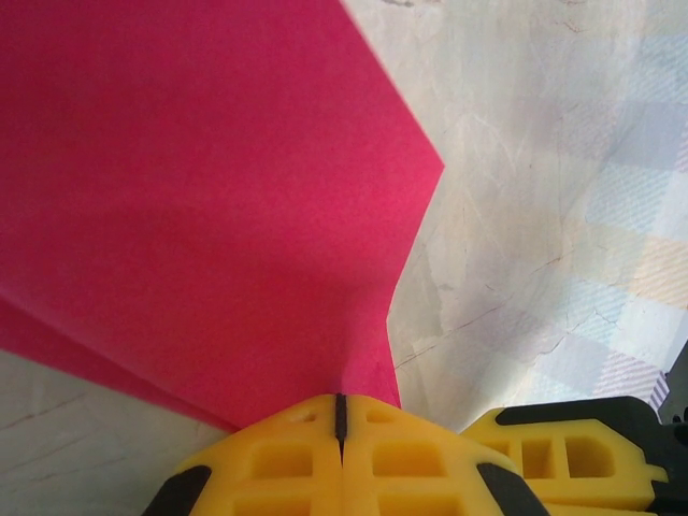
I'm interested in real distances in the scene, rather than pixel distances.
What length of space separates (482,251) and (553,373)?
123 millimetres

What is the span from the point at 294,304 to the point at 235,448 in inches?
1.00

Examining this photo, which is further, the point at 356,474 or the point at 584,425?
the point at 584,425

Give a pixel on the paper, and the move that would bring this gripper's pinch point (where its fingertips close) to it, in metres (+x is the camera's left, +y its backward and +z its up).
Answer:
[215, 215], offset (0.019, 0.032, 0.042)

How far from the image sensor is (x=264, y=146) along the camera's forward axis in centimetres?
6.3

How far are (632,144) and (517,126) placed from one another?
108 millimetres

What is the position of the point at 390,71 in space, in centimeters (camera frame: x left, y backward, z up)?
(-1.0, -7.6, 3.4)

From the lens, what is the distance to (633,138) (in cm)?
18.1

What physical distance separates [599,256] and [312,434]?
18.3 cm

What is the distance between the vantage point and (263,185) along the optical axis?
65mm

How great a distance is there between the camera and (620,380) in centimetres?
34.8

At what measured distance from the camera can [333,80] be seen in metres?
0.068

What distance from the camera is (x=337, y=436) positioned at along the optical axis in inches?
2.80

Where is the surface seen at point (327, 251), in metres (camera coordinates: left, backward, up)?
(0.002, -0.078, 0.002)

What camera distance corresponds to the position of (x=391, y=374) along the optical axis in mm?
105

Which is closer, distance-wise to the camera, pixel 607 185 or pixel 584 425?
pixel 584 425

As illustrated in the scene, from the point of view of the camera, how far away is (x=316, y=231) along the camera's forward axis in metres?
0.075

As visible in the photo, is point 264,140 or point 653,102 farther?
point 653,102
